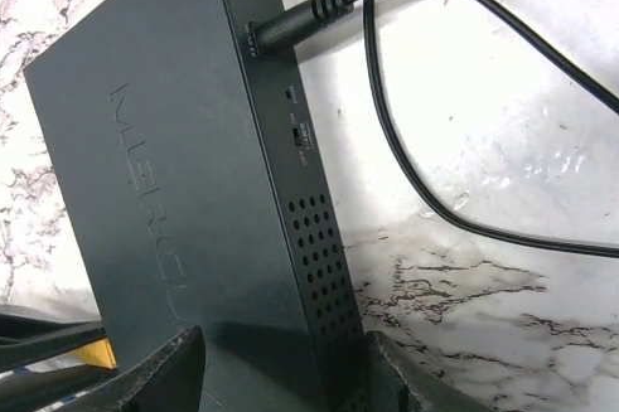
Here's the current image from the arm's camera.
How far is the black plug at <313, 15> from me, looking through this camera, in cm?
Approximately 11.5 cm.
